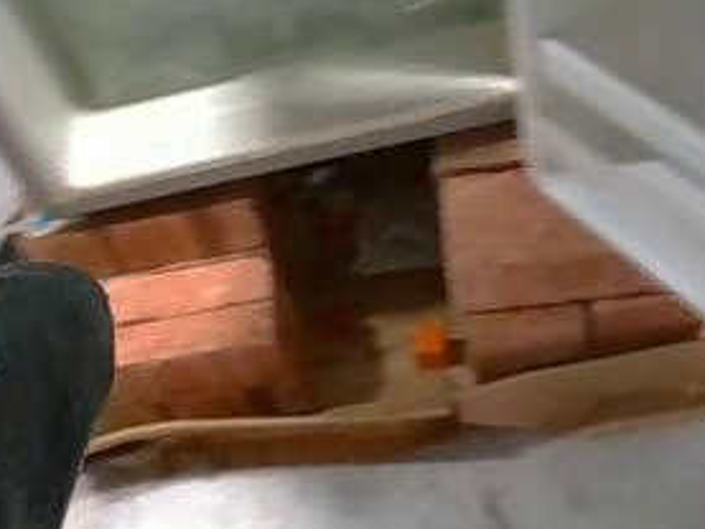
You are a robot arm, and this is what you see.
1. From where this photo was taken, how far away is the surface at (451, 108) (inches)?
32.0in
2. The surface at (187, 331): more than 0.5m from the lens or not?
Yes
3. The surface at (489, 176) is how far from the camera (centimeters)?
83.0cm
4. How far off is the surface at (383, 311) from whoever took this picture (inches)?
39.0in
